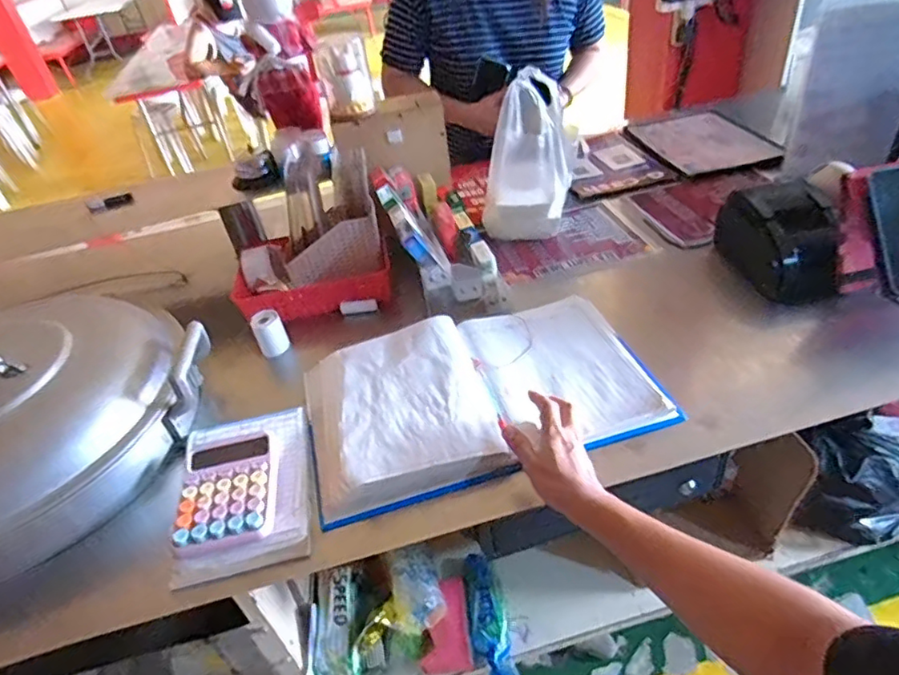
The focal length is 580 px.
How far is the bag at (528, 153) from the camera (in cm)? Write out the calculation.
Edge pixels: (539, 69), (511, 241)
Real size ≈ 31.2 cm
Size in the image = √((539 - 511)² + (241 - 69)²) = 174 px
Distance from the camera = focal length × real size / size in the image = 580 × 31.2 / 174 = 104.0 cm
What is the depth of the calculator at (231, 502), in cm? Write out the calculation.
Edge pixels: (194, 433), (194, 557)
Real size ≈ 14.3 cm
Size in the image = 557 - 433 = 124 px
Distance from the camera = focal length × real size / size in the image = 580 × 14.3 / 124 = 66.9 cm
